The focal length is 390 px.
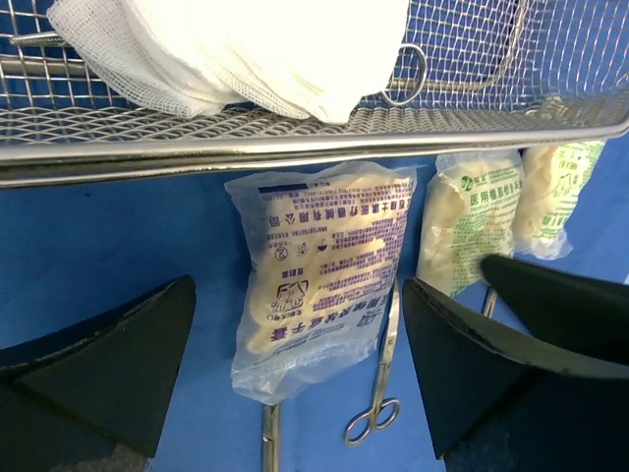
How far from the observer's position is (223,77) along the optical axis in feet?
0.368

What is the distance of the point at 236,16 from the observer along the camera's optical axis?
0.379 ft

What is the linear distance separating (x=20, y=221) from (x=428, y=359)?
5.30 inches

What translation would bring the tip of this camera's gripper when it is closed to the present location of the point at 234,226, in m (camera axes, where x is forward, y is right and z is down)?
(0.015, -0.028, -0.023)

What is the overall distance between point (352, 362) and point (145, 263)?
0.126 metres

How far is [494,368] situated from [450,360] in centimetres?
2.5

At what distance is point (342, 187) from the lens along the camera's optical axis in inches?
6.32

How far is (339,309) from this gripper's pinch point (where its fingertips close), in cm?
4.2

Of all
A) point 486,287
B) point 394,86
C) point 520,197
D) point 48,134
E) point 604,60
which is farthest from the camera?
point 486,287

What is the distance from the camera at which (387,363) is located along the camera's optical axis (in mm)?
265

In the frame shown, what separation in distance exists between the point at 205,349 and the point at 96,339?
9.6 cm

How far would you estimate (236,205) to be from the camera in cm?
15.3

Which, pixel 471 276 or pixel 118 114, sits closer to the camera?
pixel 118 114

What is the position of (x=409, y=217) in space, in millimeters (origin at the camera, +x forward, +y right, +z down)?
(226, 57, -13)

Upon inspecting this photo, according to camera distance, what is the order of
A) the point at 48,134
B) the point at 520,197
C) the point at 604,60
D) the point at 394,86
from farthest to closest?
the point at 520,197 → the point at 604,60 → the point at 394,86 → the point at 48,134

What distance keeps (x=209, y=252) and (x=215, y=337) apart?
4.3 cm

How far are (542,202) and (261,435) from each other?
0.763ft

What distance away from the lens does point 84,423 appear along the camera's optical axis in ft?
0.257

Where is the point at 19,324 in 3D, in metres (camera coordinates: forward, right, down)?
(0.130, -0.099, 0.029)

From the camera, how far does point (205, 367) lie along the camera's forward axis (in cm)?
18.1

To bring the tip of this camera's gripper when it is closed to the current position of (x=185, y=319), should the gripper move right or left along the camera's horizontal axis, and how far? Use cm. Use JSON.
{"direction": "left", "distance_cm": 4.1}

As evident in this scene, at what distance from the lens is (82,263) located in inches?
5.28

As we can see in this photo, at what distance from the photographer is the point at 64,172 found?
6.5cm

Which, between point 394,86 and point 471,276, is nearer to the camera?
point 394,86

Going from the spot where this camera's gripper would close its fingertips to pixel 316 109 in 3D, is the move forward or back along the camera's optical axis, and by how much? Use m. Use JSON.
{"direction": "back", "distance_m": 0.026}

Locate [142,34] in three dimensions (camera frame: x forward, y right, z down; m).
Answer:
(0.105, -0.047, -0.056)

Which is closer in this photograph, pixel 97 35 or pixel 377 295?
pixel 97 35
